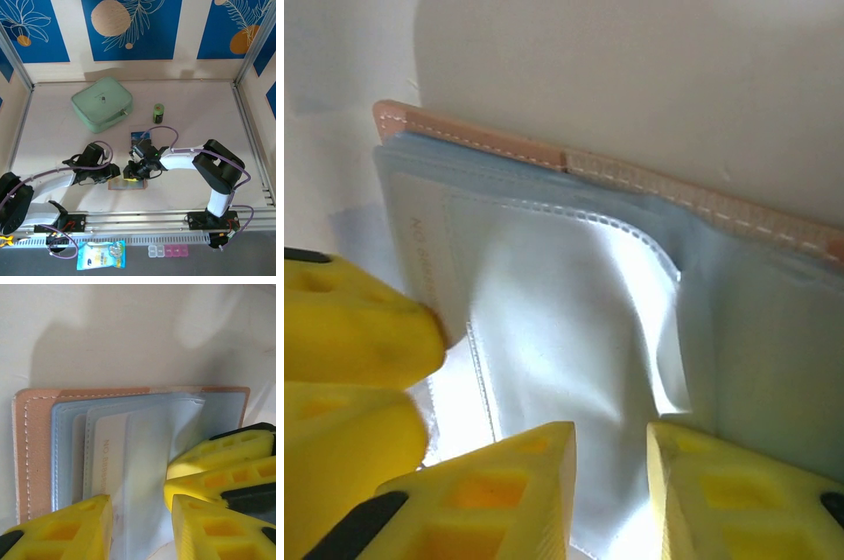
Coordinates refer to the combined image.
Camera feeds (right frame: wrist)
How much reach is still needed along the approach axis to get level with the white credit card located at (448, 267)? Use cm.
around 2.4 centimeters

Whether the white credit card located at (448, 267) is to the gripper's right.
no

